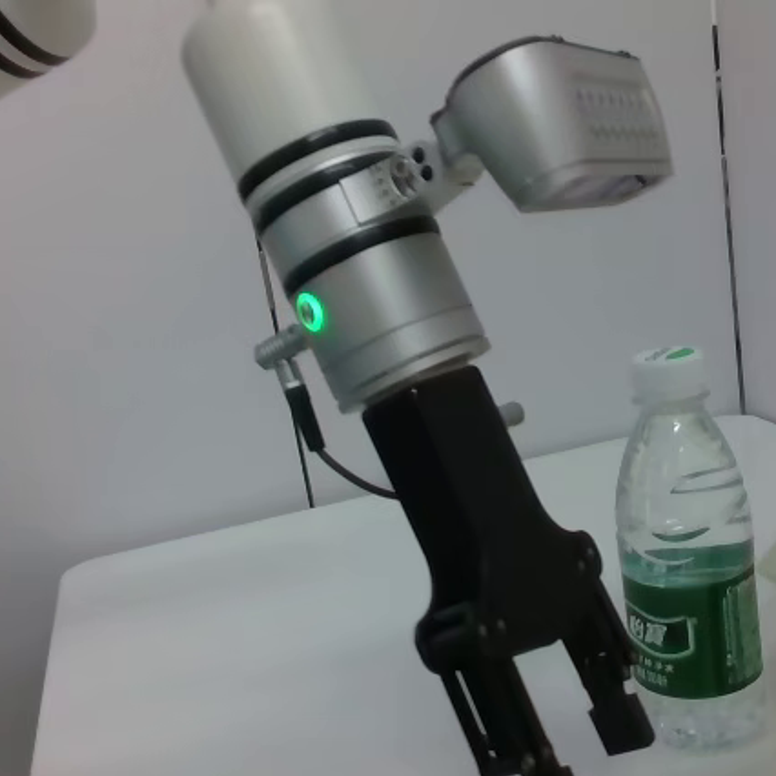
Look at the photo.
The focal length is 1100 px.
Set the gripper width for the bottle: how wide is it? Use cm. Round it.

6 centimeters

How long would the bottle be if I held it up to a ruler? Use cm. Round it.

Looks like 18 centimeters.

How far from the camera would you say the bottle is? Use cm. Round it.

It's 47 centimeters away.

